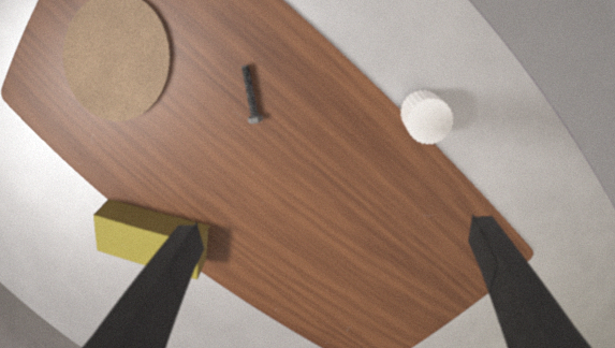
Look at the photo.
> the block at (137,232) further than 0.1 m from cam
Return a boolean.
True
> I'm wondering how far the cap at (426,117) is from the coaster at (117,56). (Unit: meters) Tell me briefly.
Around 0.223 m.
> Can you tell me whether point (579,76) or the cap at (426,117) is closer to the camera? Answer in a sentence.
The closer one is the cap at (426,117).
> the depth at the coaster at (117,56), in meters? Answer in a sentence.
It's about 0.253 m away.
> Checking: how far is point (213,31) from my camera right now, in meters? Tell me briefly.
Around 0.247 m.
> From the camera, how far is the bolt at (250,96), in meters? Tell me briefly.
About 0.258 m.
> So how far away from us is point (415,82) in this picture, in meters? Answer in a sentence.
I'd say 0.254 m.
